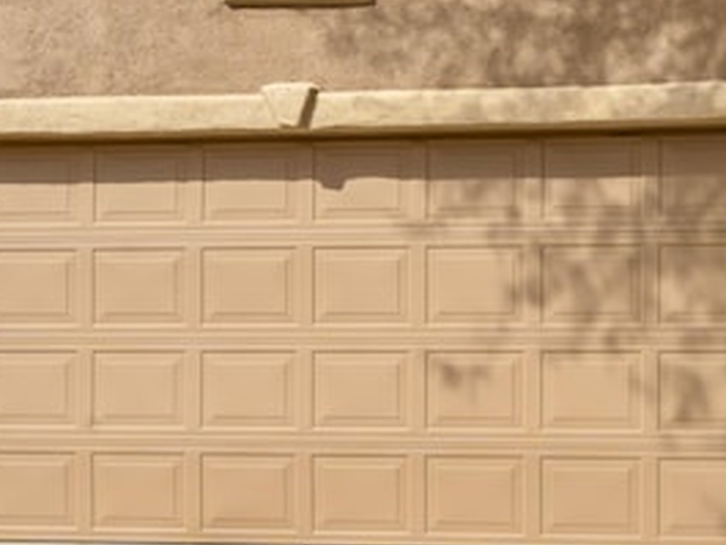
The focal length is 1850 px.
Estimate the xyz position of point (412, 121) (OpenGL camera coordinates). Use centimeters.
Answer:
(28, 85, -1043)

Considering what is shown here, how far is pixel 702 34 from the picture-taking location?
1021 cm

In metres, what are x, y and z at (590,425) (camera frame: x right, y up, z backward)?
(1.29, -0.87, -10.51)

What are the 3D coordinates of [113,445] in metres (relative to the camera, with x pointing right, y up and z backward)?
(-1.47, -1.01, -11.00)

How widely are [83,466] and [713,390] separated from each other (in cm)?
370

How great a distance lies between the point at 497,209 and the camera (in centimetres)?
1057

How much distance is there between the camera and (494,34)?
10.4 meters

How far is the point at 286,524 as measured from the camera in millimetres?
10816

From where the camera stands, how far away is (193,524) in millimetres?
10930

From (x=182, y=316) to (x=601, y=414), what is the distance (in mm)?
2507

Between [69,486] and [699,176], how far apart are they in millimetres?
4109

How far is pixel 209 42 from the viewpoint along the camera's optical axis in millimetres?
10698

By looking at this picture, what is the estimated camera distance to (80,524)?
11062mm

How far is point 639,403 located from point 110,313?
3.14 metres

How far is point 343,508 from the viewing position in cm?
1075

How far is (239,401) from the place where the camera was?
1085 centimetres

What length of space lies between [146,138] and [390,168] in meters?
1.47

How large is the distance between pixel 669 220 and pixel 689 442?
125 cm
